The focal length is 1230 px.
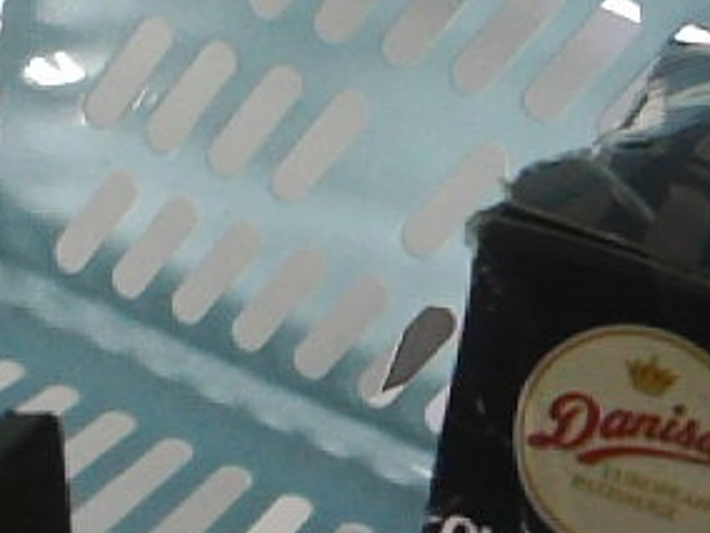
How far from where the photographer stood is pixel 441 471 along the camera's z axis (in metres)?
0.113

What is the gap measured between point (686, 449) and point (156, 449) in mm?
225

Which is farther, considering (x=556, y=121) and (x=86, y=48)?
(x=86, y=48)

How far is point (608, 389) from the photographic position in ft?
0.347

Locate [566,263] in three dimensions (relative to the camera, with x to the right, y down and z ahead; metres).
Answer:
(0.018, 0.000, 0.105)

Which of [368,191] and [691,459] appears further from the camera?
[368,191]

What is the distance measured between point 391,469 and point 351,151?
0.265ft

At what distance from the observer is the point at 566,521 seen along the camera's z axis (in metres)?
0.109

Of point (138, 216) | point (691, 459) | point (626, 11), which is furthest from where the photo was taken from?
point (138, 216)

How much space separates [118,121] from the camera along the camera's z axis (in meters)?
0.332

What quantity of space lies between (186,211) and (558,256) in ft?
0.766

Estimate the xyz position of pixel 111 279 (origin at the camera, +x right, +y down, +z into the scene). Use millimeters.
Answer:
(-65, 3, 341)

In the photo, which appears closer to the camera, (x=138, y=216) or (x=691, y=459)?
(x=691, y=459)

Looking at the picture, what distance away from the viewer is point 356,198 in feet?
1.003

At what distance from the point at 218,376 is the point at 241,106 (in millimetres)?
72

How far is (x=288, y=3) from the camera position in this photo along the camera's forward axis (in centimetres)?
30.4

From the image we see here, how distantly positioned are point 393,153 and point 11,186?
0.374 ft

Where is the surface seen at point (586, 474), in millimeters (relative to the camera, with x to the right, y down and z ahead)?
(20, 18, 108)

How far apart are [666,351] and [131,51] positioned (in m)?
0.246

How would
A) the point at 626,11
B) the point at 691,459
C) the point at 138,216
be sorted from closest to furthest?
the point at 691,459 → the point at 626,11 → the point at 138,216

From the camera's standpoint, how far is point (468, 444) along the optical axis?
0.112 m

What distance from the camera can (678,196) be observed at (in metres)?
0.119

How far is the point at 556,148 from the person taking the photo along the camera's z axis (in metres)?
0.280
